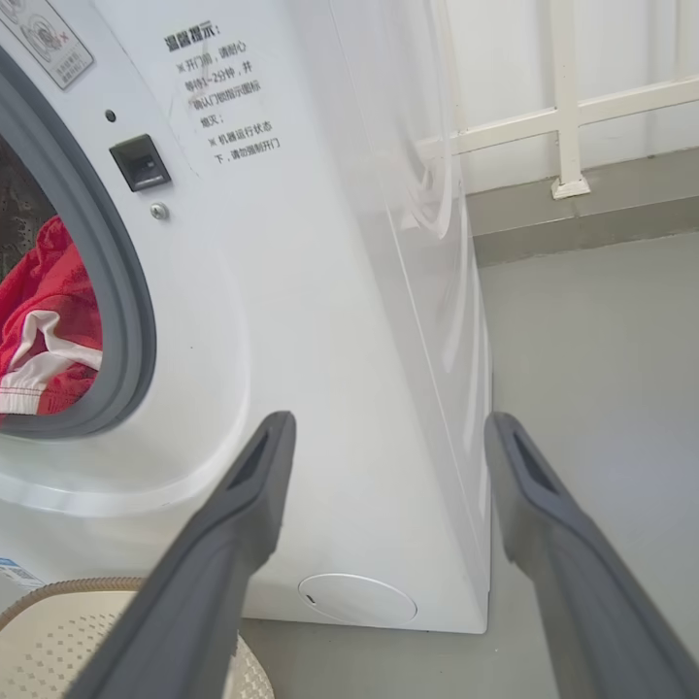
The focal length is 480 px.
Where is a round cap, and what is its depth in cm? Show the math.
Position in the image: (358, 598)
Opposite edges: (300, 594), (415, 606)
Span in the image = sqrt((415 - 300)**2 + (606 - 594)**2) = 116 px
Physical span ~ 9.8 cm
Depth = focal length * physical span / span in the image = 480 * 9.8 / 116 = 40.6 cm
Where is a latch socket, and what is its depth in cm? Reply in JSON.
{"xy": [140, 161], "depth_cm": 20.2}
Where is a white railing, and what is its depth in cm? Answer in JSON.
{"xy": [564, 108], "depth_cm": 77.5}
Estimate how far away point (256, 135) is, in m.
0.168
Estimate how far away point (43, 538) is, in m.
0.428
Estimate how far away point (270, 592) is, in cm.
41.2
